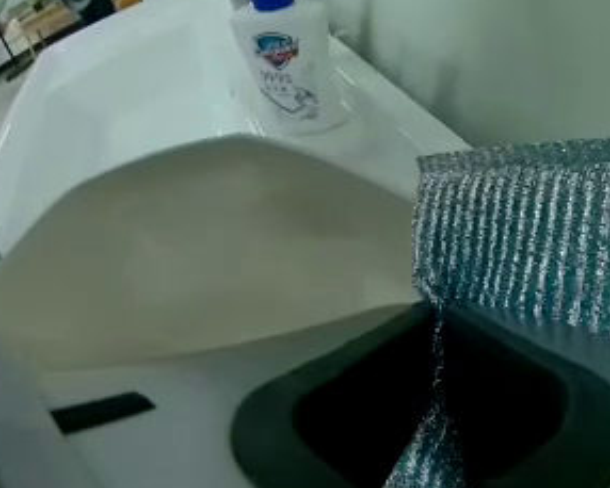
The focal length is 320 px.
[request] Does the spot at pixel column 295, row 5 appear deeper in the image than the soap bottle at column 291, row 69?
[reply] no
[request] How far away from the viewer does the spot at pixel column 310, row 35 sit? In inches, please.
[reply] 8.1 inches or so.
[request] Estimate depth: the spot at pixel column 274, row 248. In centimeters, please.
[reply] I'd estimate 21.5 centimeters.
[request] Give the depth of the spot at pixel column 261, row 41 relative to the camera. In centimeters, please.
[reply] I'd say 21.7 centimeters.
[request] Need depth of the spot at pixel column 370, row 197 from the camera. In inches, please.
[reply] The camera is 6.3 inches from the spot at pixel column 370, row 197.
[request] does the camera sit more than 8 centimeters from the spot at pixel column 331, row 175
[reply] yes
